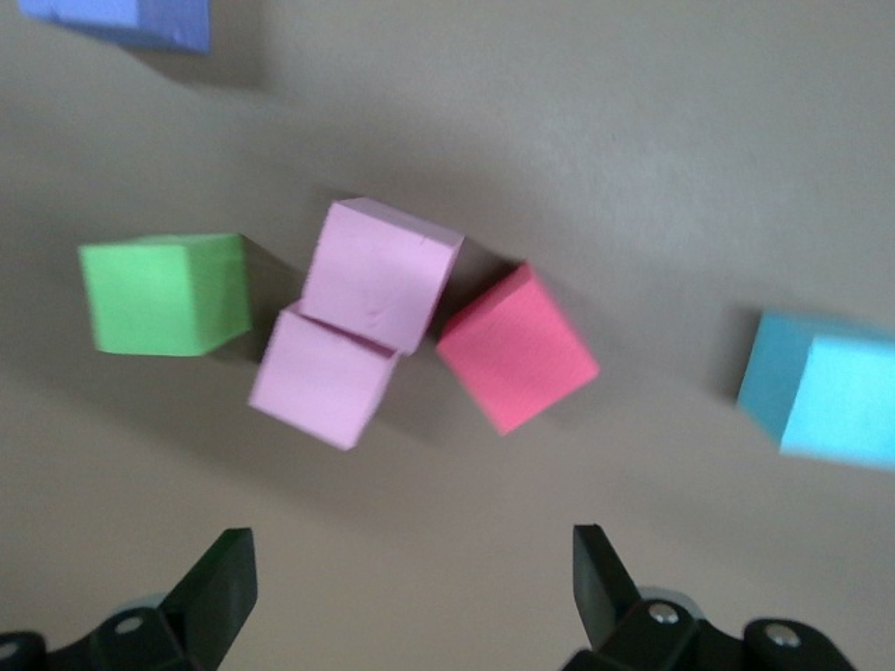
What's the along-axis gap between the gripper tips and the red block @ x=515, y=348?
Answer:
11.6 cm
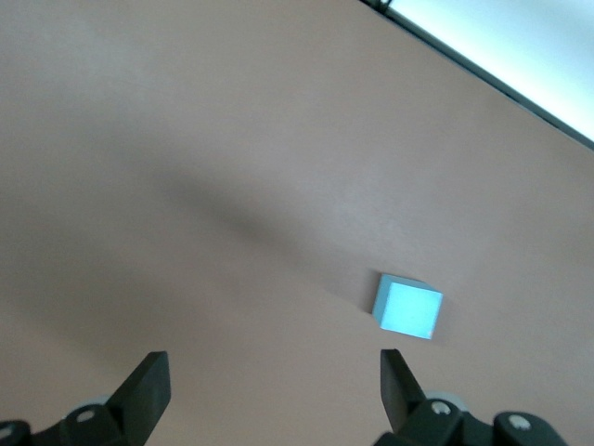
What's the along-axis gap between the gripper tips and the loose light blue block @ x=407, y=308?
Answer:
25.8 cm
